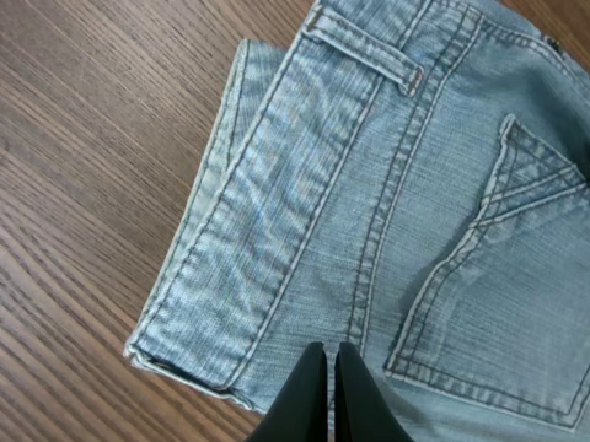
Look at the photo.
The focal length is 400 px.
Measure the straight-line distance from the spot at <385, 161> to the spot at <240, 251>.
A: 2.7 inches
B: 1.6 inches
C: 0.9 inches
A
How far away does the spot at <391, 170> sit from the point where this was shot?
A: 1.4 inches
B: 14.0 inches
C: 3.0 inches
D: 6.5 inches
D
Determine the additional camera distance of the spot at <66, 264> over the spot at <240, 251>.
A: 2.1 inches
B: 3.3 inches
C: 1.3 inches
C
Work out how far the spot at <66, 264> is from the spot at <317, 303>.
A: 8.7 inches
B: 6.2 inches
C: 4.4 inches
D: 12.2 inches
C
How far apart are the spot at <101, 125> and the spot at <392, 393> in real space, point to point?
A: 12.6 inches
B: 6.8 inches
B
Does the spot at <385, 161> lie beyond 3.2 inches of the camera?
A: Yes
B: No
A
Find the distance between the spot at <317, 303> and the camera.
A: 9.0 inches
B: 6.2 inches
B
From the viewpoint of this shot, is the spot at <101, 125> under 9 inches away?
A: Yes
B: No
A
